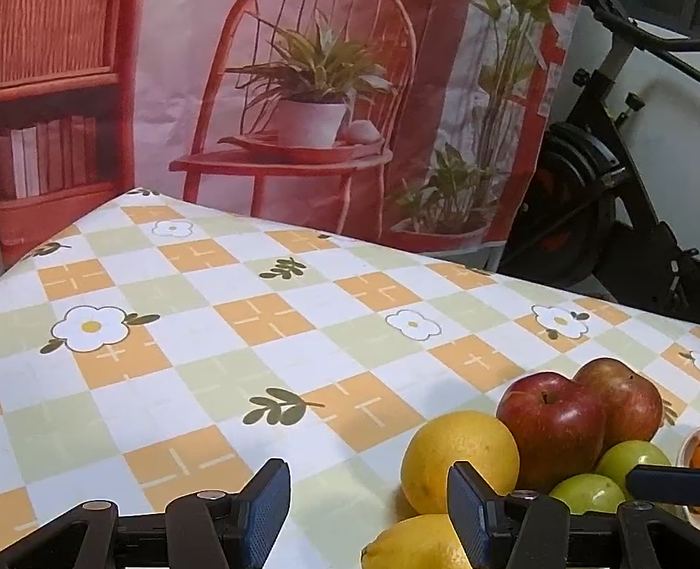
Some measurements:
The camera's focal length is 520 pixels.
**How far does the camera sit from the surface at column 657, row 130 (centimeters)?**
136

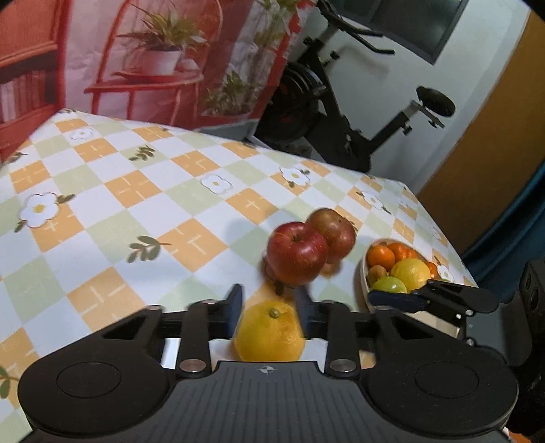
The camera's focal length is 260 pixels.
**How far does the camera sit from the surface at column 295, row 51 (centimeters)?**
118

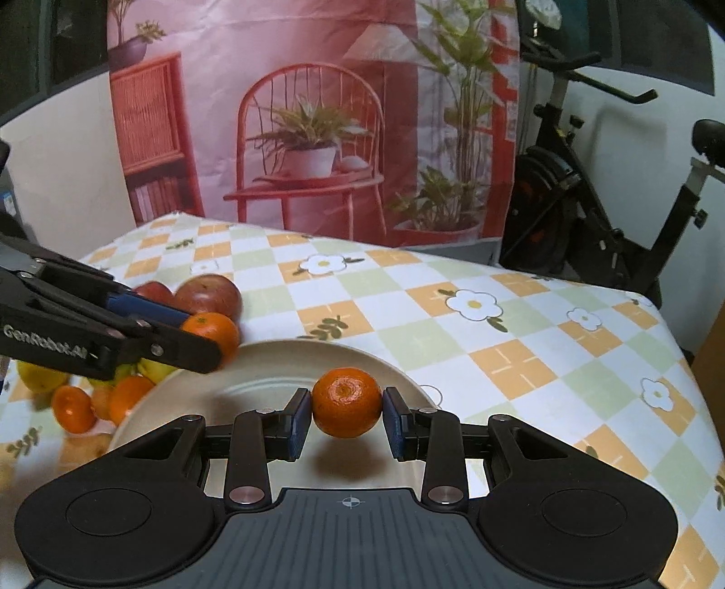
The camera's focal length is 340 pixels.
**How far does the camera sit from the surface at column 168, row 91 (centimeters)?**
63

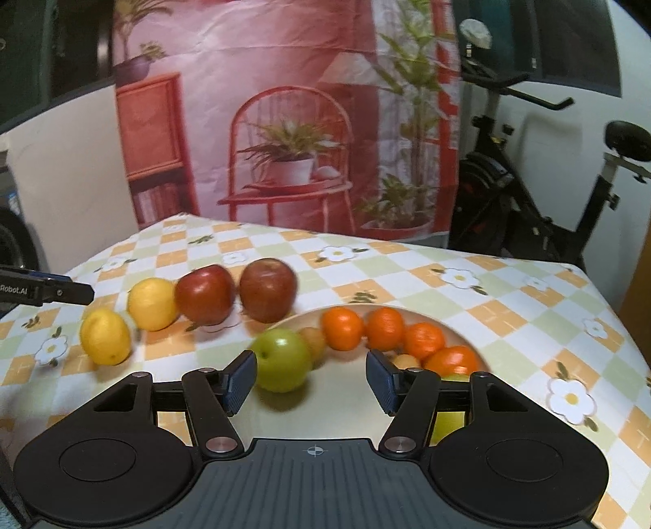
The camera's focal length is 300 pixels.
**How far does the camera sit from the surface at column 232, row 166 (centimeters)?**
87

